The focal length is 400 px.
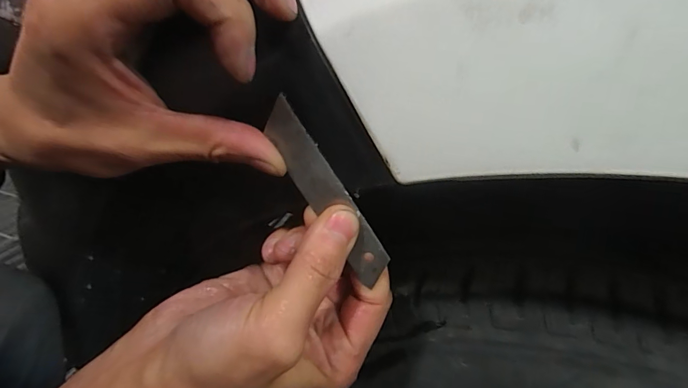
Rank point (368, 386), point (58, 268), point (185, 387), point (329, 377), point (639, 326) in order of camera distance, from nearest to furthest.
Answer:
point (185, 387), point (329, 377), point (639, 326), point (368, 386), point (58, 268)

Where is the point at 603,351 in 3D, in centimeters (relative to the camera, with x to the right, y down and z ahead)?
(13.0, 7.9, 20.0)

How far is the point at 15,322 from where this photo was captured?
1.058 feet

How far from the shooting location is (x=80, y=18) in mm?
122

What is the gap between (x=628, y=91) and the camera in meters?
0.120

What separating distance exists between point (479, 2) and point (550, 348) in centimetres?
17.4

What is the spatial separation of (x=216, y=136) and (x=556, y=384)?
20.4cm

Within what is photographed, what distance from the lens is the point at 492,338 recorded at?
21.7 cm

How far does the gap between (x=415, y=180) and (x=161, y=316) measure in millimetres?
134

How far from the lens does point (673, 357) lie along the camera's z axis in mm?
193

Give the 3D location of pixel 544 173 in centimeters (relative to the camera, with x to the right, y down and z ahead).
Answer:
(6.9, -0.7, 13.8)

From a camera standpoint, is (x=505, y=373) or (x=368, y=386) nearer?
(x=505, y=373)

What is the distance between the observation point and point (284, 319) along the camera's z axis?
0.152 metres

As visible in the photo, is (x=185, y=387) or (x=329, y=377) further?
(x=329, y=377)

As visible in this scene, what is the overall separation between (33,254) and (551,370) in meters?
0.453

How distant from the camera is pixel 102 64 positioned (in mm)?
135

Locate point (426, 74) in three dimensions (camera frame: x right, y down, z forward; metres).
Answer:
(0.029, -0.041, 0.139)

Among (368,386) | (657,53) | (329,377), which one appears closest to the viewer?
(657,53)

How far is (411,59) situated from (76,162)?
0.139 meters

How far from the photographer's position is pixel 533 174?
14.0 cm

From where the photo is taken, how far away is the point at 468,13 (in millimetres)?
127

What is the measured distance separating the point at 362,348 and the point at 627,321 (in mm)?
136

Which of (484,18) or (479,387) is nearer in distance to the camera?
(484,18)
